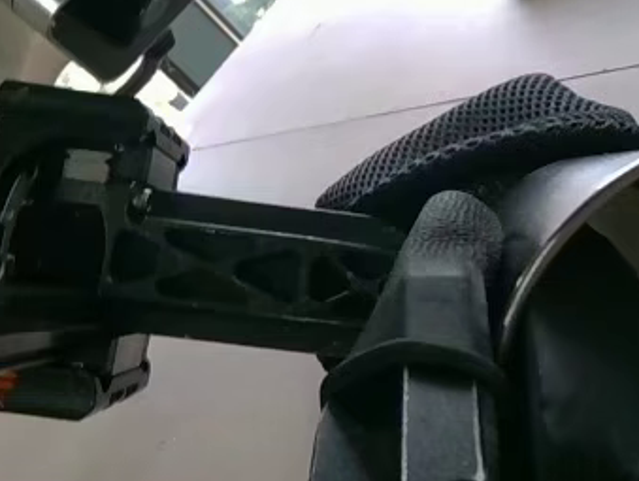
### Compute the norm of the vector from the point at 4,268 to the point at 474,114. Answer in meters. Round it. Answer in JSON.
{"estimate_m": 0.08}

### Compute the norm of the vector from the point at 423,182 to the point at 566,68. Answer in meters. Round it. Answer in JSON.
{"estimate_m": 0.18}

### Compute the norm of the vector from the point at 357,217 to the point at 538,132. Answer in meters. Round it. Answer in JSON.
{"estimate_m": 0.03}

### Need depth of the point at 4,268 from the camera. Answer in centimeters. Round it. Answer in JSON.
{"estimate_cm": 13}

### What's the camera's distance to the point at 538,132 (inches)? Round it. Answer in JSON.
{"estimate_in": 4}

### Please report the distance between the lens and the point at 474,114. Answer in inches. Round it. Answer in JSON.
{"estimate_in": 5}

